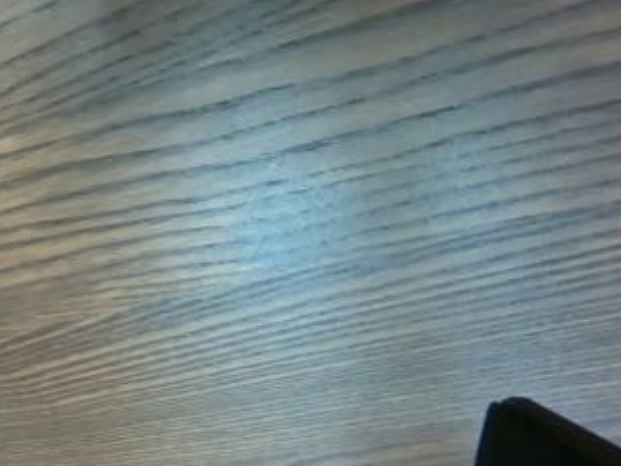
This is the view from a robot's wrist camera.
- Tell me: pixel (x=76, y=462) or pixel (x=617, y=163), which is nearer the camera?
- pixel (x=617, y=163)
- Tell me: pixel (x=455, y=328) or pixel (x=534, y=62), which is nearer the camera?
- pixel (x=534, y=62)
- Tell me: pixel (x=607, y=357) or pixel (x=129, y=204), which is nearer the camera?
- pixel (x=129, y=204)
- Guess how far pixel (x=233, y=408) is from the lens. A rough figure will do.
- 25 cm
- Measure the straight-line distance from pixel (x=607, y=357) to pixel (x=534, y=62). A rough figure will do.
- 11 cm
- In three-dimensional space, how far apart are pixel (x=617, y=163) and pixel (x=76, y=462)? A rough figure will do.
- 23 cm
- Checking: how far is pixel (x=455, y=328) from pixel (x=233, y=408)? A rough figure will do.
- 9 cm
